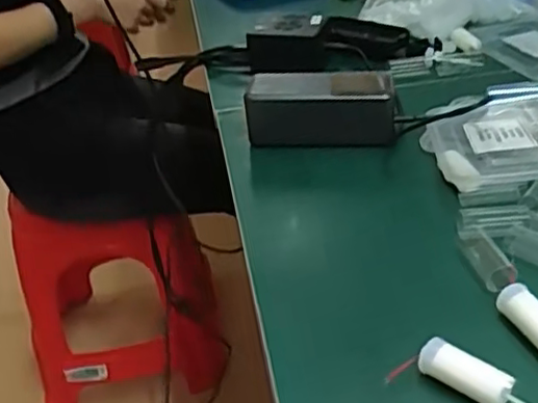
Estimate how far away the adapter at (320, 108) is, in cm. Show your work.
Edge pixels: (244, 108), (397, 108)
Real size ≈ 13.1 cm
Size in pixels = 397 - 244 = 153 px
Focal length ≈ 680 px
Distance = focal length · real size / size in pixels = 680 · 13.1 / 153 = 58.2 cm
